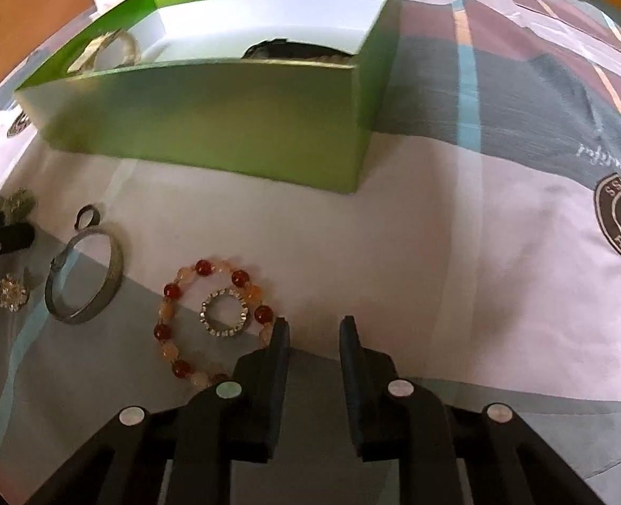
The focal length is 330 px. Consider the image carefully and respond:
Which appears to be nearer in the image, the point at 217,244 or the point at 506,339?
the point at 506,339

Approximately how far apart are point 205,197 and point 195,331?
7.3 centimetres

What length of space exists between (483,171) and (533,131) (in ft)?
0.224

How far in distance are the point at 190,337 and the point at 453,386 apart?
0.112 meters

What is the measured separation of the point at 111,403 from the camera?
4.66 inches

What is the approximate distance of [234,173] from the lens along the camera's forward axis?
0.174 meters

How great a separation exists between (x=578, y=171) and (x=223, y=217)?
0.734 feet

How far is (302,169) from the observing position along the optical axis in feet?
0.503

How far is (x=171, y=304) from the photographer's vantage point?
0.460 ft

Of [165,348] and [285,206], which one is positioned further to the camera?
[285,206]

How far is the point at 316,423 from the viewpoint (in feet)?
0.368

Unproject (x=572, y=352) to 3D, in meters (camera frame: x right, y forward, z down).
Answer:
(0.122, 0.110, 0.048)

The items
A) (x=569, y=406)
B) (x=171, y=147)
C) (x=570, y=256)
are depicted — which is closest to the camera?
(x=569, y=406)

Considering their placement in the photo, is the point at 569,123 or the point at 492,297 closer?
the point at 492,297

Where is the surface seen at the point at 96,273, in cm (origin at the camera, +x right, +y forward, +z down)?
(-11.8, 15.2, 1.2)

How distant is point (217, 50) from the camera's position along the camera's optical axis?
254 millimetres

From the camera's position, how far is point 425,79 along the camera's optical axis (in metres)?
0.205

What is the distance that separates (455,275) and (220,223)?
4.52 inches

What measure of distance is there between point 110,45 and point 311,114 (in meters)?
0.270

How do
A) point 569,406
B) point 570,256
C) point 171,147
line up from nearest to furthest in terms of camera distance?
point 569,406
point 570,256
point 171,147

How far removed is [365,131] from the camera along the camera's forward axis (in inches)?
5.96

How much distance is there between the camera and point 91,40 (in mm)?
208

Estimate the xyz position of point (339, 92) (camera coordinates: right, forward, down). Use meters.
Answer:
(0.011, 0.108, -0.058)
